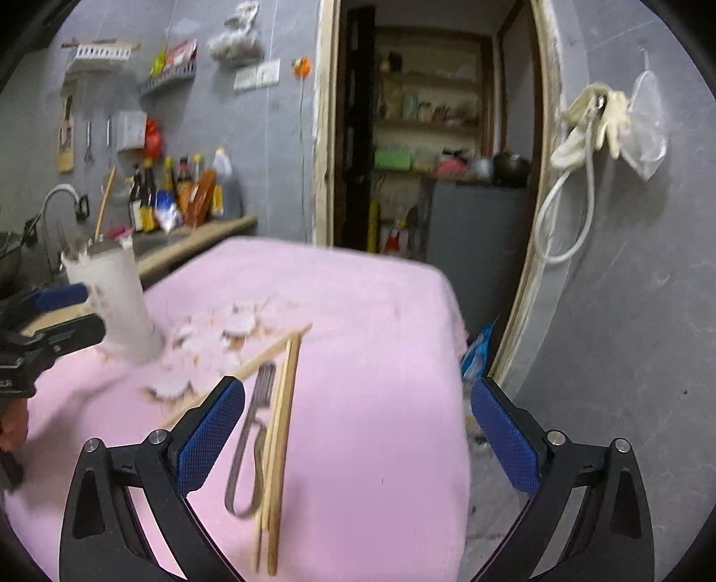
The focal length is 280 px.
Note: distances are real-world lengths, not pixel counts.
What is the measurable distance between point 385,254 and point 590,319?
1.38 meters

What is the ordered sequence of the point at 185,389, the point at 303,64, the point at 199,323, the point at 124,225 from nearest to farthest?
the point at 185,389, the point at 199,323, the point at 303,64, the point at 124,225

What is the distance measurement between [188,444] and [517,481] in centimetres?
9.9

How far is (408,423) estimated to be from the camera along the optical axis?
0.20 m

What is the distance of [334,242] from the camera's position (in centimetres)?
95.3

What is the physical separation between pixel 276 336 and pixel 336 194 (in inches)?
27.85

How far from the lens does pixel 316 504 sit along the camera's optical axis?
13.6cm

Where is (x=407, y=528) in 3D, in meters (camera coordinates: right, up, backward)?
(0.031, -0.138, -0.121)

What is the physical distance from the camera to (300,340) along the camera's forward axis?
0.29 m

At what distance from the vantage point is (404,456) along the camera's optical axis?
16.9 centimetres

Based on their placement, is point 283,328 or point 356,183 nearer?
point 283,328

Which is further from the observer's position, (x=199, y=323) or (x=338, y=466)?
(x=199, y=323)

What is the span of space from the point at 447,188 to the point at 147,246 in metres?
1.12

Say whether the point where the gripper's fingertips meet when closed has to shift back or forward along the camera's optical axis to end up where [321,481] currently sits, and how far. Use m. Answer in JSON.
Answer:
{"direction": "forward", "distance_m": 0.023}

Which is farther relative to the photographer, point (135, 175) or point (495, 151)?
point (495, 151)

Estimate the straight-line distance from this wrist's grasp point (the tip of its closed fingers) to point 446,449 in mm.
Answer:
109

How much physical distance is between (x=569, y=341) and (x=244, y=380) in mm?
869

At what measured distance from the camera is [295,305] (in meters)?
0.36

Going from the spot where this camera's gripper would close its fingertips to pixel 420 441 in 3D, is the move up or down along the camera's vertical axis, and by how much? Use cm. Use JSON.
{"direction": "down", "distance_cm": 6.9}

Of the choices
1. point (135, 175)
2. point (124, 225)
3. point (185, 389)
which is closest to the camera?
point (185, 389)

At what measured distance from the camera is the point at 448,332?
31.8 centimetres

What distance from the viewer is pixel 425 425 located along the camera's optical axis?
0.632 ft

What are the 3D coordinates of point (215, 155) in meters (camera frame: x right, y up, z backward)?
(-0.464, 0.476, -0.738)

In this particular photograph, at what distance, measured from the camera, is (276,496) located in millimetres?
138

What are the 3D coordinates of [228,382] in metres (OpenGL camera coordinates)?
(-0.049, -0.032, -0.094)

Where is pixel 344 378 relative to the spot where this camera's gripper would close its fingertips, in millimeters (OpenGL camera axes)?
(-11, -35, -114)

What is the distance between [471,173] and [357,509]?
4.805ft
